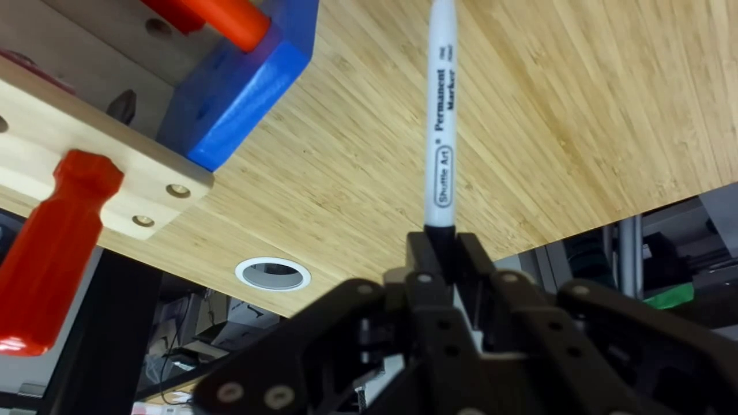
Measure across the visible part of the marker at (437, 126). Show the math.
Real size ≈ 1.1 cm
Endpoints: (427, 126), (455, 126)
Size in the image = 455 - 427 = 28 px
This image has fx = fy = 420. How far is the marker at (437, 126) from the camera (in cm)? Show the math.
Depth = focal length × real size / size in the image = 420 × 1.1 / 28 = 16.5 cm
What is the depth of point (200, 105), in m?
0.216
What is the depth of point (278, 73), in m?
0.179
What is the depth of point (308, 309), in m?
0.111
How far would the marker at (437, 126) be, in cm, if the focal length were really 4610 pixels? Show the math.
Depth = focal length × real size / size in the image = 4610 × 1.1 / 28 = 181.1 cm
